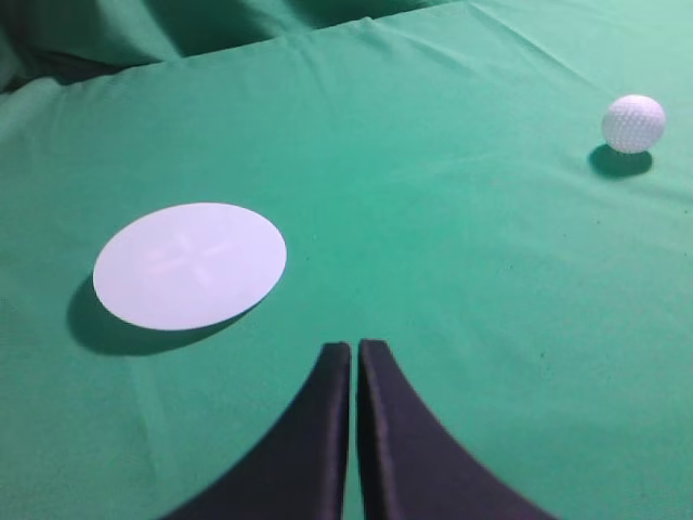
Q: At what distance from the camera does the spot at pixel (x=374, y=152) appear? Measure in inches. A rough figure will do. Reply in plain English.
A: The depth is 17 inches.
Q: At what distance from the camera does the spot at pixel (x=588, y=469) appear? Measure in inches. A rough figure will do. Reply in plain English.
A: The depth is 9 inches.
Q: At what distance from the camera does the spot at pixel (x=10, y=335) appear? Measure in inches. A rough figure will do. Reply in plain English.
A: The depth is 13 inches.
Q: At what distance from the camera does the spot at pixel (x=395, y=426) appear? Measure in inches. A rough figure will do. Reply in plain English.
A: The depth is 3 inches.
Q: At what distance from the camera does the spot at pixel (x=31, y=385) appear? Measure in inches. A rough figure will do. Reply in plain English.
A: The depth is 11 inches.
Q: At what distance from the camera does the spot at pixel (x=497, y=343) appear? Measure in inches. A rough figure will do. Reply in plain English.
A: The depth is 11 inches.
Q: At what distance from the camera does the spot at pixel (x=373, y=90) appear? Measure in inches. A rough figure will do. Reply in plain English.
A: It's about 21 inches away.
